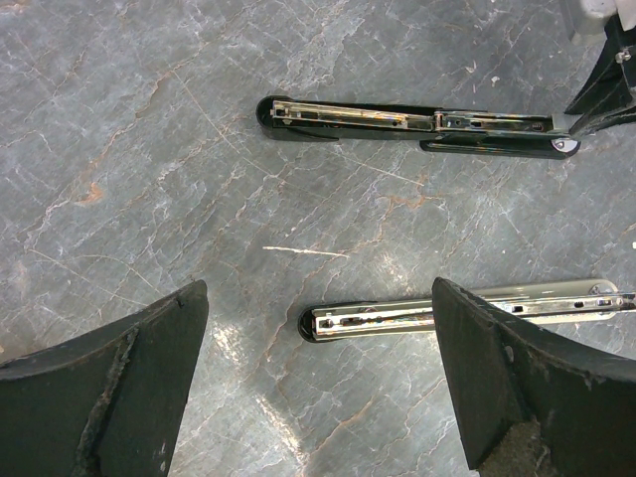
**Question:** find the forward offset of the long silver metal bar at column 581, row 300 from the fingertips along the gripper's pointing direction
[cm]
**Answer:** 8.4cm.

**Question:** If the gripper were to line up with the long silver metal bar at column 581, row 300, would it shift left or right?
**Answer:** Right.

